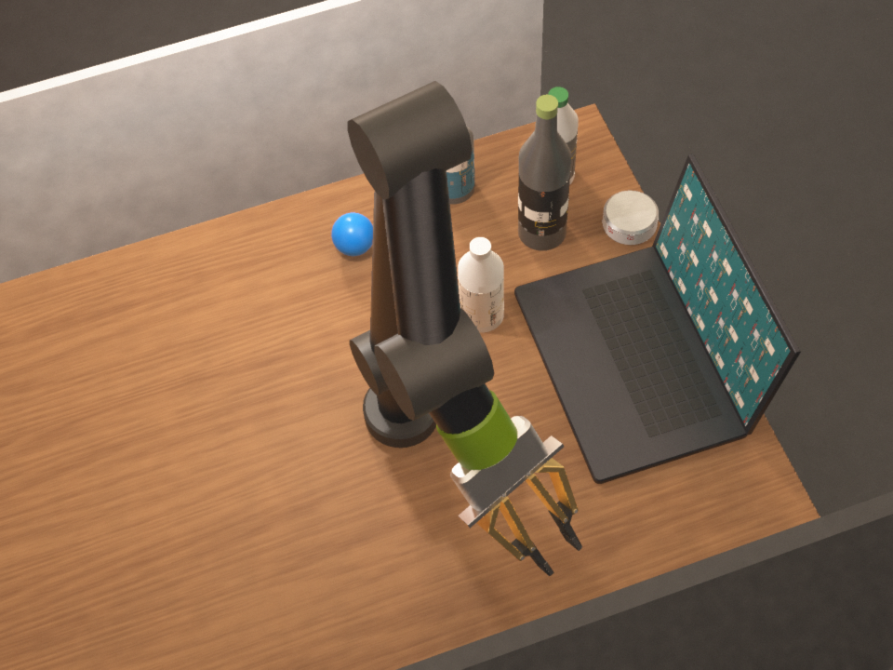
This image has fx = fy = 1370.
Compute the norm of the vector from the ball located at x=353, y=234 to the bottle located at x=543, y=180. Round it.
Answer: 31 cm.
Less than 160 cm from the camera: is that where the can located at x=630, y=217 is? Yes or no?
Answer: No.
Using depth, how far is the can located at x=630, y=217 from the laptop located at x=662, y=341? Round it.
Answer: 21 cm.
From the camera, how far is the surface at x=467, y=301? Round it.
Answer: 199 cm.
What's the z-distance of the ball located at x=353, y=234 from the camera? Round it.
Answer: 208 cm.
